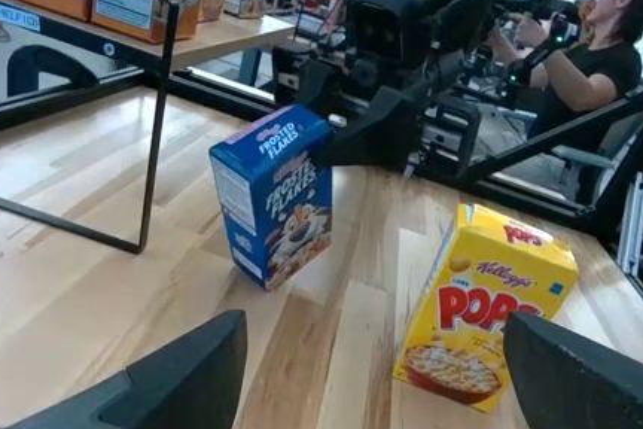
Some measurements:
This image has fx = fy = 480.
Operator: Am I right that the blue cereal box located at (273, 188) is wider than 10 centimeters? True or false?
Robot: false
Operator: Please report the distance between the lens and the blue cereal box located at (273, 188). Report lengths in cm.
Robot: The depth is 30.5 centimeters.
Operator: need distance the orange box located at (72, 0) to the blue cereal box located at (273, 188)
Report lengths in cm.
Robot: 17.3 centimeters or so.
